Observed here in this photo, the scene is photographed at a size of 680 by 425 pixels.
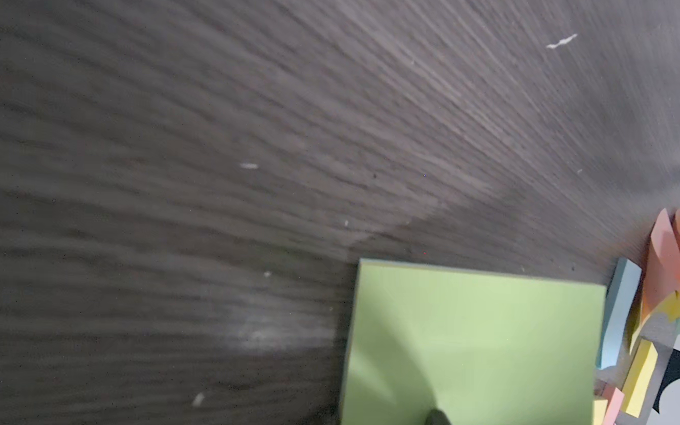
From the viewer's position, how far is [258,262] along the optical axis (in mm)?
73

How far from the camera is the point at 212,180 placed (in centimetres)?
6.5

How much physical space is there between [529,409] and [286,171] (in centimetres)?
9.2

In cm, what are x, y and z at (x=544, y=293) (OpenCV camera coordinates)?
(5.9, 2.2, 9.2)

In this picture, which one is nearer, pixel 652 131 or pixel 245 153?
pixel 245 153

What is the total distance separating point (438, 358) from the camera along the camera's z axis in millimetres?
86

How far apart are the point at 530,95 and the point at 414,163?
59mm

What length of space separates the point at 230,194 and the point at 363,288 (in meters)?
0.04

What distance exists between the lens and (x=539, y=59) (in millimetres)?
116

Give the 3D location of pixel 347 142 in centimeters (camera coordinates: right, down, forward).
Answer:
(0.2, -1.5, 8.0)

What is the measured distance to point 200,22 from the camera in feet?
0.20

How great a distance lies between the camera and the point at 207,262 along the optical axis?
67 millimetres

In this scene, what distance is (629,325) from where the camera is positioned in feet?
0.92

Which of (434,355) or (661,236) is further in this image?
(661,236)

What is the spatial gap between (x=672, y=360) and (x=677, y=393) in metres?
0.05

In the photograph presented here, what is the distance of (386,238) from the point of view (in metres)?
0.09

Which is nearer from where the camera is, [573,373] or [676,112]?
[573,373]

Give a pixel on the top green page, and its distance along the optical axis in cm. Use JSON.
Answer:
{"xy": [472, 358], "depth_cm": 8.8}
